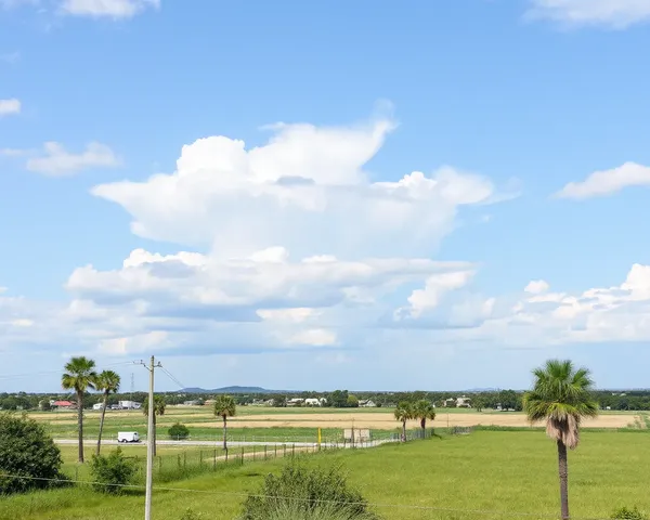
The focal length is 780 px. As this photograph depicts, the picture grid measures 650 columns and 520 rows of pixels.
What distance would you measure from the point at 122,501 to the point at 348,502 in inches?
1011

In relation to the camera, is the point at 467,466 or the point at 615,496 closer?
the point at 615,496

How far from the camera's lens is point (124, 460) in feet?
185

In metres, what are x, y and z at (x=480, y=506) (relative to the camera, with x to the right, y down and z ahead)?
(9.42, 14.93, 47.12)

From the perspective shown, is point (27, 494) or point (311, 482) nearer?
point (311, 482)

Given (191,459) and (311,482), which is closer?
(311,482)

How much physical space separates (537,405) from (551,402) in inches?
27.9

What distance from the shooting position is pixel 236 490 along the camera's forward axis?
5378 cm

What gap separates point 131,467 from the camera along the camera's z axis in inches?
2205

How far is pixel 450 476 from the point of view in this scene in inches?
2522

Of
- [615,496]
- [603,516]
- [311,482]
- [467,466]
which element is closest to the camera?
[311,482]

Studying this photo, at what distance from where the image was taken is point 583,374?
37.7 metres

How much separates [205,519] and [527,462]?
1827 inches

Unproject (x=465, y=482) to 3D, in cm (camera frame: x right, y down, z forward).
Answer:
(1071, 1700, 5941)

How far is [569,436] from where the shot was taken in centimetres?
3756

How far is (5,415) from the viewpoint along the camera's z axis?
54812 mm

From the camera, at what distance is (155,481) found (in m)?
57.0

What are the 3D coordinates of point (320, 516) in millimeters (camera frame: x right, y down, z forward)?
(-164, 8615, 26156)

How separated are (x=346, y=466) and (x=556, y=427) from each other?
3444 cm

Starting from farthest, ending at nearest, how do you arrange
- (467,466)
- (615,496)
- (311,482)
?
(467,466), (615,496), (311,482)

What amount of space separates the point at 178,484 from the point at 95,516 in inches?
496

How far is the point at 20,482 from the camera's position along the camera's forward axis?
5078 cm

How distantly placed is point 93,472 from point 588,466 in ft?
152
